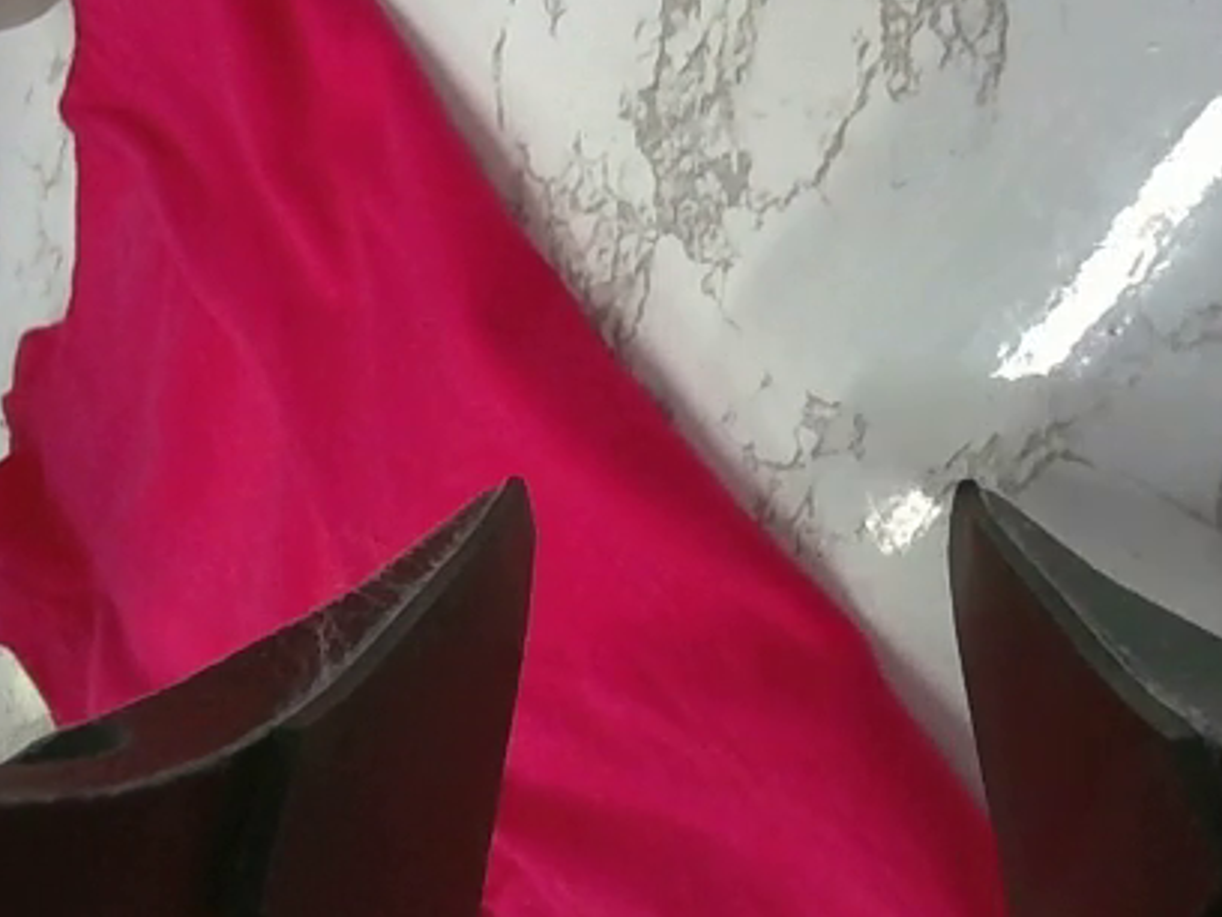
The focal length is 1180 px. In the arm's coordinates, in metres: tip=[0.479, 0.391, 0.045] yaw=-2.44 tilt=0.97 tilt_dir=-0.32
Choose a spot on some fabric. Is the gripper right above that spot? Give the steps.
Fabric: pixel (315, 340)
Where the gripper would land: (851, 485)
Error right in the picture ~ -0.119 m
Error up in the picture ~ 0.017 m
Picture right, in the arm's axes = (cos(yaw), sin(yaw)) = (cos(-2.44), sin(-2.44)) = (-0.764, -0.645)
Picture up, in the arm's axes = (-sin(yaw), cos(yaw)) = (0.645, -0.764)
Move = error right * picture right + error up * picture up = -0.119 * (-0.764, -0.645) + 0.017 * (0.645, -0.764) = (0.102, 0.064) m
Target = tip + move = (0.479, 0.391) + (0.102, 0.064) = (0.581, 0.455) m
Distance to move = sqrt(0.102**2 + 0.064**2) = 0.120 m
Lined up (within 0.02 m)? 0.120 >= 0.02, so no
